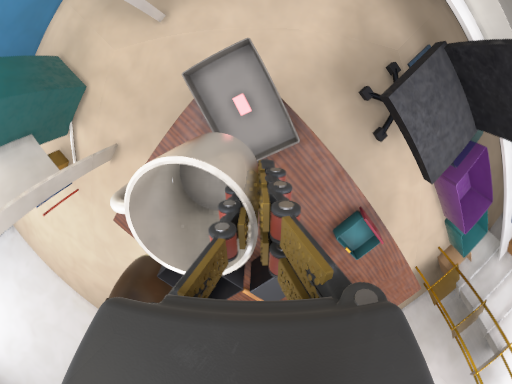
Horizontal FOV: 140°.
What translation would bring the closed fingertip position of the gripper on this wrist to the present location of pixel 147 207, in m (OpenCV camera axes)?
(-0.083, 0.012, -0.024)

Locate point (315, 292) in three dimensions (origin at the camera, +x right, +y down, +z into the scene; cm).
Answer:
(2.2, 3.6, 6.8)

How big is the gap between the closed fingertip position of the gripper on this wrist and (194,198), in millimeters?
80

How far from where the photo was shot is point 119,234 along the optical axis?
5.425 ft

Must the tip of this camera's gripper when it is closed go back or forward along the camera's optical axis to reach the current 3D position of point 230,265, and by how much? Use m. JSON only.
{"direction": "back", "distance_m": 0.033}

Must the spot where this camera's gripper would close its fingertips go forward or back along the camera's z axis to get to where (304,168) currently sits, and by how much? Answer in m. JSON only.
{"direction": "forward", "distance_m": 0.398}

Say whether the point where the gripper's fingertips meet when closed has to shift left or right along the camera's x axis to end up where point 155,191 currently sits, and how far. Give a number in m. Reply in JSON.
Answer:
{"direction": "left", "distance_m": 0.081}

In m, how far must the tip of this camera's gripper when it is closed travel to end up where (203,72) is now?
0.435

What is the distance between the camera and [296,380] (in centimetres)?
2.9

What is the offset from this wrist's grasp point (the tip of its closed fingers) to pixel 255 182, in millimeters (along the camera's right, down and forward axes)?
(0, -7, -20)

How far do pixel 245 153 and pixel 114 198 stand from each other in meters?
0.113

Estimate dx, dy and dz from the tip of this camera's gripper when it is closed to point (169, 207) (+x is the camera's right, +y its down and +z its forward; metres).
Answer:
(-0.077, 0.014, 0.008)

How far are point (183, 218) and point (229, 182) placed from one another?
0.329ft

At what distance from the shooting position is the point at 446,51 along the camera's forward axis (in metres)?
0.542

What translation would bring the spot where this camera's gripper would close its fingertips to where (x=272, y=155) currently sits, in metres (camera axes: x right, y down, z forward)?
(0.045, -0.098, 0.384)

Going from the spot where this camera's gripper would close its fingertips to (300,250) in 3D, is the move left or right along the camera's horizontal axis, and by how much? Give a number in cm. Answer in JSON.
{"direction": "right", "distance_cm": 1.8}

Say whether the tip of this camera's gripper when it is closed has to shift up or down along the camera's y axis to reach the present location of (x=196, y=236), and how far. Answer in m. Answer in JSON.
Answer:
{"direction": "down", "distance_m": 0.039}

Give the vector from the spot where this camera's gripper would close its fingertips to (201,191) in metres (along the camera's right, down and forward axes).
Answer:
(-0.056, -0.001, 0.042)

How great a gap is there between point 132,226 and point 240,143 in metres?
0.111

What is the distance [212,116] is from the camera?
0.505 metres
